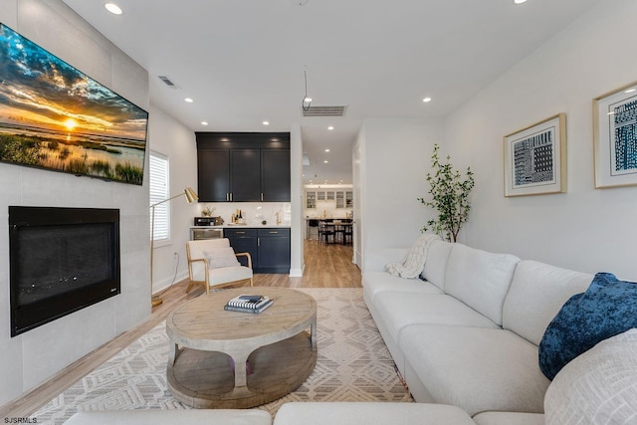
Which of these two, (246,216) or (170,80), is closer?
(170,80)

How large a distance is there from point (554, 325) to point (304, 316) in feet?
4.44

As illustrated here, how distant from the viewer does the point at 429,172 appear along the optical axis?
437cm

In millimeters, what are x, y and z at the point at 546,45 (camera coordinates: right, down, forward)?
(2100, -1537, 2383)

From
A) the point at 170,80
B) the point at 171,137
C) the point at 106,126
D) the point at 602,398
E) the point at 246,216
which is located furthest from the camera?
the point at 246,216

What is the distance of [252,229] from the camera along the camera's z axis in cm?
496

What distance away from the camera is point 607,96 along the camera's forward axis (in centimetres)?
188

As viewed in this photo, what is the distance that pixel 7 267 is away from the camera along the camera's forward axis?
1.63 m

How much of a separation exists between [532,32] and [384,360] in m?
3.06

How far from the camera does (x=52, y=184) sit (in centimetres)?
193

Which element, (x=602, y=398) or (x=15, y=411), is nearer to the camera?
(x=602, y=398)

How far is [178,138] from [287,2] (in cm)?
339

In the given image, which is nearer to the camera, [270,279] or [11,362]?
[11,362]

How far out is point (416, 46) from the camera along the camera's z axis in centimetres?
245

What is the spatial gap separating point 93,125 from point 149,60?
987mm

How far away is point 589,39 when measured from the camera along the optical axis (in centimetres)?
202

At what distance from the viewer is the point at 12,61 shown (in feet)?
5.22

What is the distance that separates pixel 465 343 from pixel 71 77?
3237 millimetres

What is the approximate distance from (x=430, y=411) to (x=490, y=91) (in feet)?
12.0

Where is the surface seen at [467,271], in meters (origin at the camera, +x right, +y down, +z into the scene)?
(1.19, 0.47, 2.08)

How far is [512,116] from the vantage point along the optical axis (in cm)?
288

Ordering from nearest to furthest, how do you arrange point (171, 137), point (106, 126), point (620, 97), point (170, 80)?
1. point (620, 97)
2. point (106, 126)
3. point (170, 80)
4. point (171, 137)

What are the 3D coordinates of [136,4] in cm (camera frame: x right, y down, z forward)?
(-137, -156, 195)
